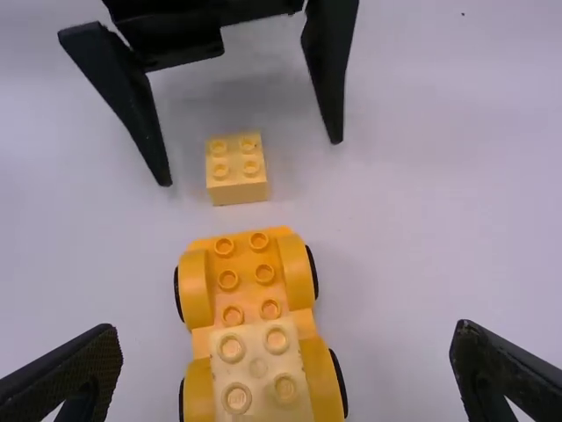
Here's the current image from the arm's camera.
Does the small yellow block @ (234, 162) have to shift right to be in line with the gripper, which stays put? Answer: Yes
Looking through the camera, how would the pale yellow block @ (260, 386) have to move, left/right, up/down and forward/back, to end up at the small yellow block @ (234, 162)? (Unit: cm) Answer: 2 cm to the left, 9 cm up and 7 cm forward
